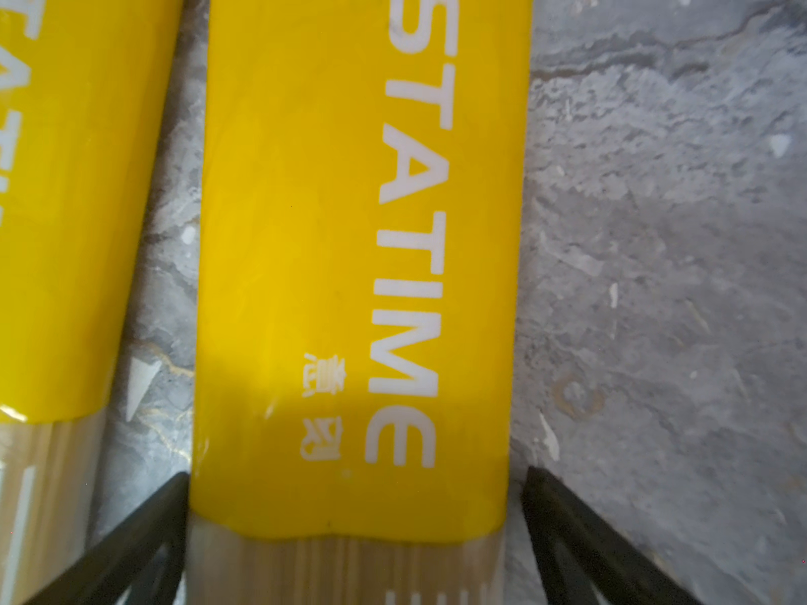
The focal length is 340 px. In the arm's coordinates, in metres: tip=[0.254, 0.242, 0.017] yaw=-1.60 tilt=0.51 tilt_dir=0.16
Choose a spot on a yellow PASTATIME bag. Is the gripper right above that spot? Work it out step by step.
Yellow PASTATIME bag: pixel (366, 102)
Going straight down, the gripper lands at: (354, 489)
Error right in the image ≈ 0.005 m
Error up in the image ≈ 0.090 m
Image right, in the arm's axes = (cos(yaw), sin(yaw)) = (cos(-1.60), sin(-1.60)) = (-0.029, -1.000)
Image up, in the arm's axes = (-sin(yaw), cos(yaw)) = (1.000, -0.029)
Move = error right * image right + error up * image up = 0.005 * (-0.029, -1.000) + 0.090 * (1.000, -0.029) = (0.090, -0.008) m
New position = tip + move = (0.254, 0.242) + (0.090, -0.008) = (0.344, 0.234) m
Distance to move = sqrt(0.090^2 + (-0.008)^2) = 0.090 m
Lined up (within 0.02 m)? 0.090 >= 0.02, so no
